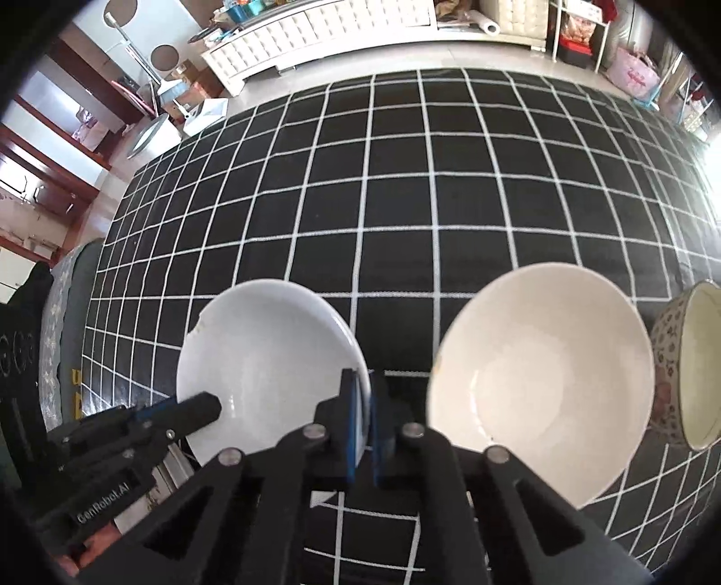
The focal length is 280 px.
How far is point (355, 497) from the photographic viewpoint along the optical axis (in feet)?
0.478

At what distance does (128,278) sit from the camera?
263 mm

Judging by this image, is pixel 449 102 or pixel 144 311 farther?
pixel 144 311

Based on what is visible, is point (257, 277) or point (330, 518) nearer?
point (330, 518)

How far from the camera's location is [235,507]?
48 mm

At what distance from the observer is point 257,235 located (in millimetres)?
213

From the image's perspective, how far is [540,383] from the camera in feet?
0.433

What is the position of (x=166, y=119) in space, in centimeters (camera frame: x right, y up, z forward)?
(-105.9, 101.1, 95.4)

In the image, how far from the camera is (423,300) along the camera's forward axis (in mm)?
166

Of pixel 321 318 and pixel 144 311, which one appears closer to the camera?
pixel 321 318

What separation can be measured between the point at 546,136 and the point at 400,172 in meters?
0.145

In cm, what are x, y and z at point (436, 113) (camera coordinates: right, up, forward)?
(6.9, 17.5, 20.1)

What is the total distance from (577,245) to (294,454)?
0.673ft

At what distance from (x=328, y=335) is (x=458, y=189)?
138 millimetres

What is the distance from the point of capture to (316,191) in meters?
0.209

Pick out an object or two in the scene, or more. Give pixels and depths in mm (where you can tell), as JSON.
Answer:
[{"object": "white bowl", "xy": [271, 360], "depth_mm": 154}, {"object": "cream bowl", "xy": [541, 391], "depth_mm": 131}, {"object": "floral-patterned bowl", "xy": [666, 360]}, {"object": "black grid-patterned tablecloth", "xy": [406, 203], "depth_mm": 186}]

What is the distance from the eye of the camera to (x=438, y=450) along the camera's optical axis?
2.58 inches

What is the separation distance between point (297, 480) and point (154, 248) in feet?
1.072
